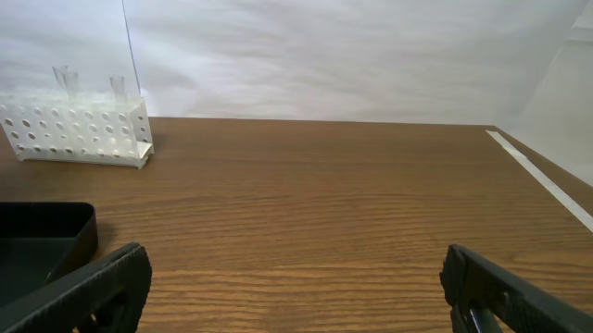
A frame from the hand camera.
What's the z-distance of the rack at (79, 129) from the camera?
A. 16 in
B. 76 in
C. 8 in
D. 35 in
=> A.
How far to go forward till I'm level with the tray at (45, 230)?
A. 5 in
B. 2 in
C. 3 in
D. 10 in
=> A.
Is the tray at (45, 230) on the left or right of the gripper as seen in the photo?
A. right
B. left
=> B.
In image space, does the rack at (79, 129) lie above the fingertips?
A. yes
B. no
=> A.
